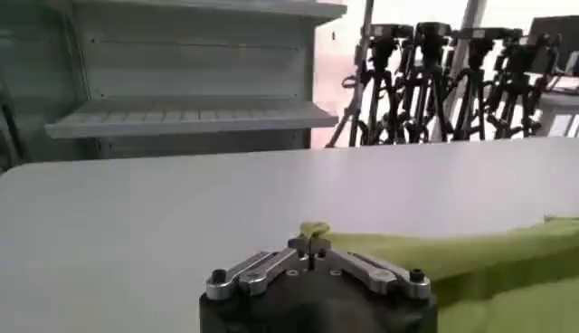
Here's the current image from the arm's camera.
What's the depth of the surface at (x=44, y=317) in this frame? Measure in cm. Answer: 21.4 centimeters
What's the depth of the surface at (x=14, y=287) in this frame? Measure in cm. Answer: 23.8 centimeters
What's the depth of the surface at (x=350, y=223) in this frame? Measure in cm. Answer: 34.4 centimeters
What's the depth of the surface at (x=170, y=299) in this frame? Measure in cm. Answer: 23.4 centimeters
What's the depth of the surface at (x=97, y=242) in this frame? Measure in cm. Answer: 29.1 centimeters
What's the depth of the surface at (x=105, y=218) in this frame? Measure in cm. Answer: 33.1 centimeters
